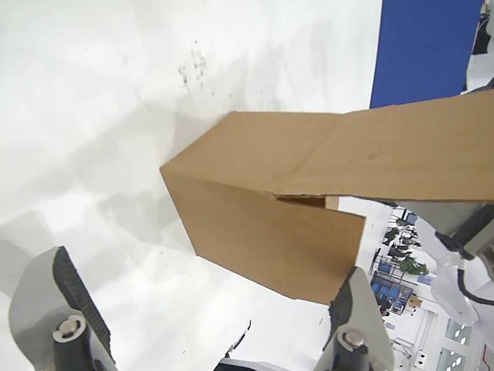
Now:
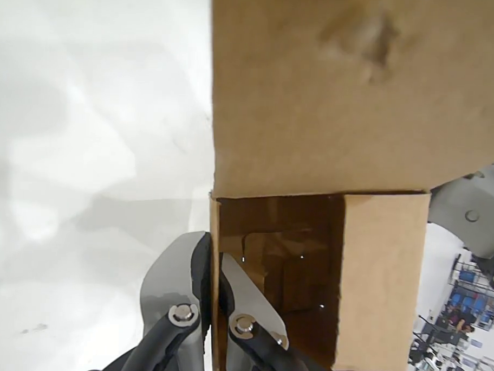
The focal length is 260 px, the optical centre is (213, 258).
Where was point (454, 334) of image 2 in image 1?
hidden
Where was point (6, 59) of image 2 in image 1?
out of view
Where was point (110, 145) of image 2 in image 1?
[49, 79]
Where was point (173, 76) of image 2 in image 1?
[143, 3]
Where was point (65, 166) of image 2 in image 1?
out of view
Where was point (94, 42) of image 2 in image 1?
out of view
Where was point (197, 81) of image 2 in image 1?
[173, 18]
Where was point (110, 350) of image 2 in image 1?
hidden
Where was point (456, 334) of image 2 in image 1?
hidden
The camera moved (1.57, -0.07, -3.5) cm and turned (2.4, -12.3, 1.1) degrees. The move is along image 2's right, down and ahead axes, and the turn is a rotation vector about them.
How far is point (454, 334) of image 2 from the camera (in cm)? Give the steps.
In image 1: hidden, so can't triangulate
Depth ~ 484.0 cm
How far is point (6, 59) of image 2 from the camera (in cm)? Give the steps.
In image 1: out of view, so can't triangulate
Depth ~ 11.0 cm
